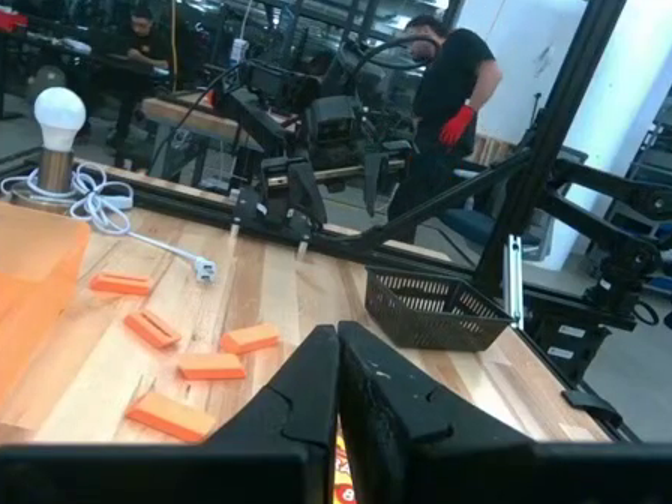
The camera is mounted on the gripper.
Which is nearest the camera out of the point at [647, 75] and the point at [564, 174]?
the point at [564, 174]

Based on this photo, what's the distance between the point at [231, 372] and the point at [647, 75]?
424.5 cm

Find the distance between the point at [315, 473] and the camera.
3.7 cm

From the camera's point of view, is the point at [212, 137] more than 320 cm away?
no

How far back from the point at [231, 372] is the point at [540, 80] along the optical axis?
431.6 cm

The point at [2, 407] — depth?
29.1 cm

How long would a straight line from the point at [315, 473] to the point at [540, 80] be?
529.7 cm

